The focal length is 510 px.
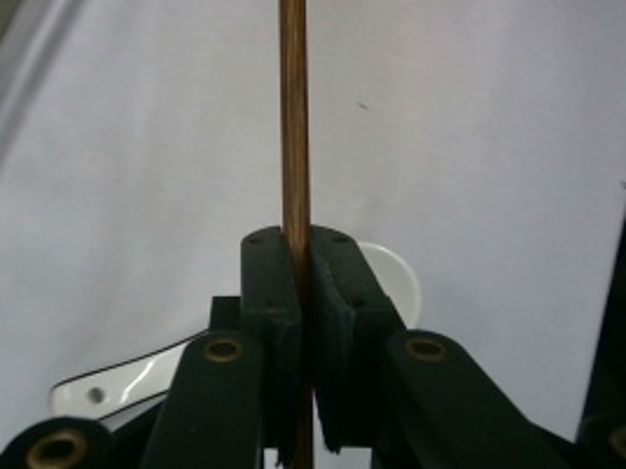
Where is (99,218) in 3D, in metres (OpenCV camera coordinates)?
(-0.084, -0.006, 0.190)

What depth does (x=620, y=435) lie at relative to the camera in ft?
0.201

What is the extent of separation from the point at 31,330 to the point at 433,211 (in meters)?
0.160

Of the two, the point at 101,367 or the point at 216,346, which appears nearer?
the point at 216,346

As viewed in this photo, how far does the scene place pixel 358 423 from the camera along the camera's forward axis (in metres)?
0.079

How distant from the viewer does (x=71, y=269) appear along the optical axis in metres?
0.185

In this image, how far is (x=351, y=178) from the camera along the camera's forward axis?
20.4 centimetres

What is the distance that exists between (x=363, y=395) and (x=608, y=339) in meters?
0.226

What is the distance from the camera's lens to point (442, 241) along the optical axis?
0.665ft

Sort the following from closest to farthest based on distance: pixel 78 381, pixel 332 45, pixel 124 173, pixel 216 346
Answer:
pixel 216 346
pixel 78 381
pixel 124 173
pixel 332 45

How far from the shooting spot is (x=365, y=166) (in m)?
0.206

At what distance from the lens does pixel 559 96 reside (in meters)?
0.221

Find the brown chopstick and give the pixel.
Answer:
(295, 106)

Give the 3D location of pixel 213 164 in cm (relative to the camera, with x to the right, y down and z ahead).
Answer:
(-4.0, -2.8, 20.0)

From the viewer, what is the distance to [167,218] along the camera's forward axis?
193 mm

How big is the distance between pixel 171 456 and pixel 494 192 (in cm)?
18.4

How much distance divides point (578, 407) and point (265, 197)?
0.138 meters

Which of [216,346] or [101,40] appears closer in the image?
[216,346]
